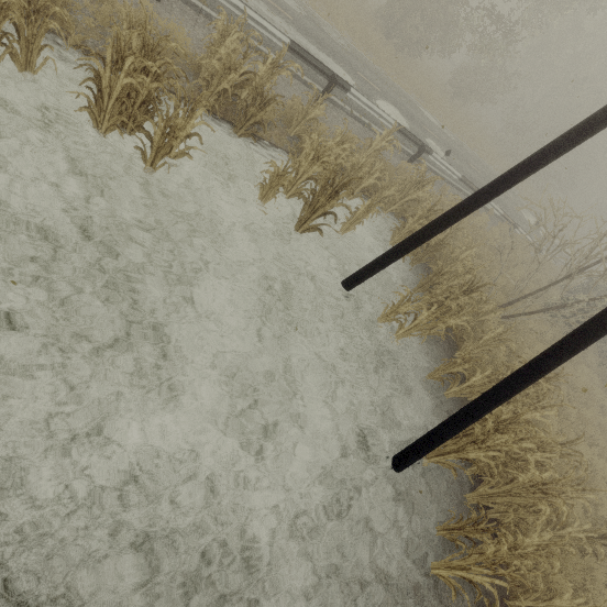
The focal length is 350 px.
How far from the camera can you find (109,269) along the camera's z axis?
16.2 ft

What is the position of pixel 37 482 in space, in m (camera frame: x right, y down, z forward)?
(-2.60, 1.75, 3.41)

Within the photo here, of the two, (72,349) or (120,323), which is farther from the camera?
(120,323)

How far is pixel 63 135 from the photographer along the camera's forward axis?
5.57 metres

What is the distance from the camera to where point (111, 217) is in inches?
212

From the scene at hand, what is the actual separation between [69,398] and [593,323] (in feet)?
20.4

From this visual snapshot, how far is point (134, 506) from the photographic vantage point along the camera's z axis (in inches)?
148

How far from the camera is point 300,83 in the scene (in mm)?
11361

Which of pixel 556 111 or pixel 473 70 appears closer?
pixel 473 70

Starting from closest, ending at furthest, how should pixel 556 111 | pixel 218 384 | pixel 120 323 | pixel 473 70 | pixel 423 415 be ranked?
pixel 120 323
pixel 218 384
pixel 423 415
pixel 473 70
pixel 556 111

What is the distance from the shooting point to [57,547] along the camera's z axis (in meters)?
3.26

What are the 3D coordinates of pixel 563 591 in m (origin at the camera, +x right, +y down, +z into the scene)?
(4.95, 5.48, 6.56)

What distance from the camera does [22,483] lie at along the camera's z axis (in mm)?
3344

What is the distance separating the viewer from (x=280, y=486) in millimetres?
4845

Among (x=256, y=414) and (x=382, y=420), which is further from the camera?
(x=382, y=420)

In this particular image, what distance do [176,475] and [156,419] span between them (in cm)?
71

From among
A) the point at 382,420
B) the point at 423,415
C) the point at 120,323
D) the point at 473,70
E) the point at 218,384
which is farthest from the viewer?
the point at 473,70

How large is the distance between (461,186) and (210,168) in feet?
49.0

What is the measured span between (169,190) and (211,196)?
0.84 metres

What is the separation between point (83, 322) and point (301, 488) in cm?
370

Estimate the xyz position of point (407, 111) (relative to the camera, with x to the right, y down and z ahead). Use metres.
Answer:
(5.21, -9.60, 17.85)

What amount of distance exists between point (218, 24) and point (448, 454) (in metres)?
9.10
